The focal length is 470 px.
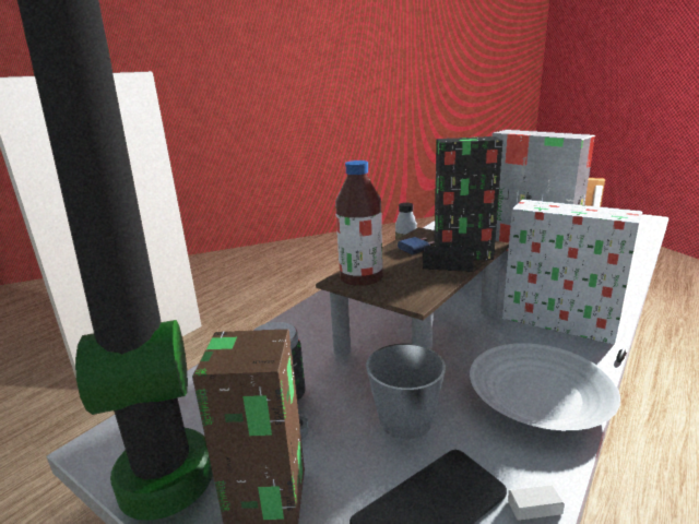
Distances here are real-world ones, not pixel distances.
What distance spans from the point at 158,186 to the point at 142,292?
2.10 meters

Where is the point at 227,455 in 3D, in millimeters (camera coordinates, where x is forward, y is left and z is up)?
(412, 107, -171)

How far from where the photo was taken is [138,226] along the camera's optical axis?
1.355 feet

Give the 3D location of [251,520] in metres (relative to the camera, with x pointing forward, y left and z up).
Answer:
(0.443, 0.092, -0.244)

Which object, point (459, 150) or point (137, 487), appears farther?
point (459, 150)

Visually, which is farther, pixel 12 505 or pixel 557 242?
pixel 12 505

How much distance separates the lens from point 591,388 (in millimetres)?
596

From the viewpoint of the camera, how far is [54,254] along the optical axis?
199.6cm

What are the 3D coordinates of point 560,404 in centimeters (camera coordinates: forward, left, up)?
(58.1, -26.2, -17.7)

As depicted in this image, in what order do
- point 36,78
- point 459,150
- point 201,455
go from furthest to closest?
point 459,150, point 201,455, point 36,78

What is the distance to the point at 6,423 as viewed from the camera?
202.5 centimetres

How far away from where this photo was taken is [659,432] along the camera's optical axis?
5.881 feet

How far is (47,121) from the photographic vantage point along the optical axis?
37.4 centimetres

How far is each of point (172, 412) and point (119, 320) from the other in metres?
0.11

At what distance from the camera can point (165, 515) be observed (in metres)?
0.46

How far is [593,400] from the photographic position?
22.72 inches

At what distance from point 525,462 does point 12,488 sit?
194.0 centimetres

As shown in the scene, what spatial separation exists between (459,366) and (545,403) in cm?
12.6

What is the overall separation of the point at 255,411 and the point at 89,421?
6.554 ft

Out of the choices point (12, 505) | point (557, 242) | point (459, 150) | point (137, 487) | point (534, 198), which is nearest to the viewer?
point (137, 487)

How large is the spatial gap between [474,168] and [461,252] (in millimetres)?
120

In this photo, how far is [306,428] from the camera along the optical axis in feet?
1.81

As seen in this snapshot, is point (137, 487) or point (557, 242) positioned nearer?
point (137, 487)
